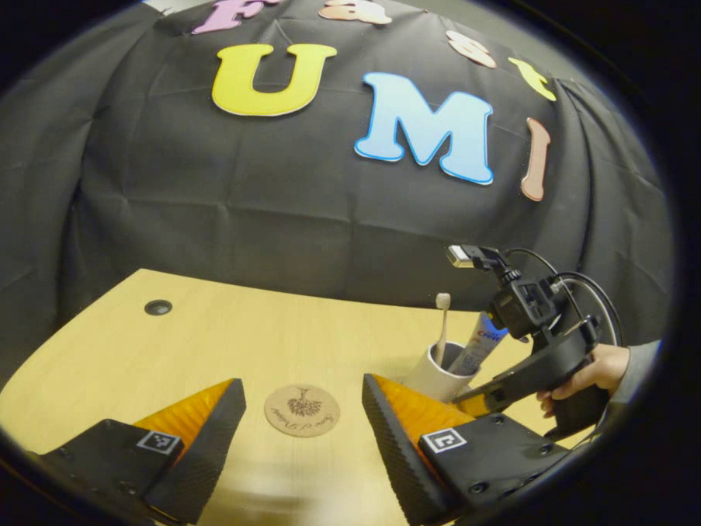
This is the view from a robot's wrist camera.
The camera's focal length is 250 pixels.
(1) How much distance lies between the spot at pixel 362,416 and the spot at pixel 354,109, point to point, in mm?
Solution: The segment joining the spot at pixel 362,416 and the spot at pixel 354,109 has a length of 768 millimeters.
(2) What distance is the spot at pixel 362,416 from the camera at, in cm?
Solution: Along the camera's viewing axis, the spot at pixel 362,416 is 27.8 centimeters out.
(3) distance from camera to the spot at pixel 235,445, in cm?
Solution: The spot at pixel 235,445 lies at roughly 18.9 centimeters from the camera.
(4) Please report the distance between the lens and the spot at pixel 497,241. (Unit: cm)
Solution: Measured from the camera, the spot at pixel 497,241 is 73.4 centimeters away.
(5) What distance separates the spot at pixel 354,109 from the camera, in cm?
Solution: The distance between the lens and the spot at pixel 354,109 is 57.0 centimeters.
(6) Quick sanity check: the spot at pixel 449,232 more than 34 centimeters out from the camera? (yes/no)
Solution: Yes
